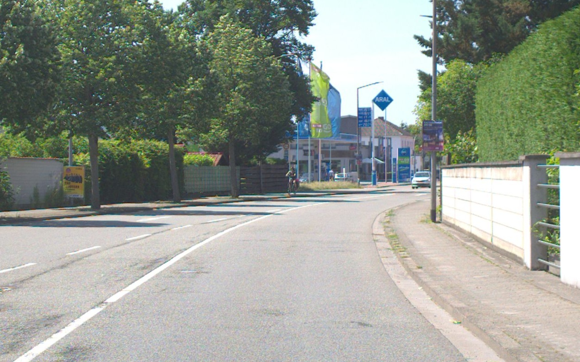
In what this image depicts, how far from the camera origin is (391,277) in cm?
2260

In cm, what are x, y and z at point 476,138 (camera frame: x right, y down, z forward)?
(529, -120, 4520)

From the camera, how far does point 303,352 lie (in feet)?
43.2

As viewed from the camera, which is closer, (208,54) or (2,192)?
(2,192)

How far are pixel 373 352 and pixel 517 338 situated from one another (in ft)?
4.31

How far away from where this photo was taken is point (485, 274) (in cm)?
2187

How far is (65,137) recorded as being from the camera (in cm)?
6712

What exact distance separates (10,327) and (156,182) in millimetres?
57144

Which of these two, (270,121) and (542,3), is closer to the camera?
(542,3)

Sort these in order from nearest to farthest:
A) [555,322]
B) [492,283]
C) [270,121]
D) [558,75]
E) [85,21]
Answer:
[555,322]
[492,283]
[558,75]
[85,21]
[270,121]

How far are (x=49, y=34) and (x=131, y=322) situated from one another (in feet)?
96.9

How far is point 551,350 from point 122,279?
9891 millimetres

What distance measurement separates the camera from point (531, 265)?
2350 cm

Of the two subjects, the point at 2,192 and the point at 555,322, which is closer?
the point at 555,322

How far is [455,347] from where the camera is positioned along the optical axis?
13.7 metres

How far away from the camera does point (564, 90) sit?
2514 centimetres

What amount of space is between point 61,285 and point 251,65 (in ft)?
192

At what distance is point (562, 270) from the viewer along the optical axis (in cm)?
2208

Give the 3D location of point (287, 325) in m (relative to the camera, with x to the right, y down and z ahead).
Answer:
(-0.03, 1.40, 15.45)

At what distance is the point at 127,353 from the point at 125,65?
4173cm

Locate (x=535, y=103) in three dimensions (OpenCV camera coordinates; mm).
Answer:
(4489, -1408, 29192)

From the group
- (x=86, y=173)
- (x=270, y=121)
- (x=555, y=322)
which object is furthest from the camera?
(x=270, y=121)

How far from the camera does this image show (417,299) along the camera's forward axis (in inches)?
744
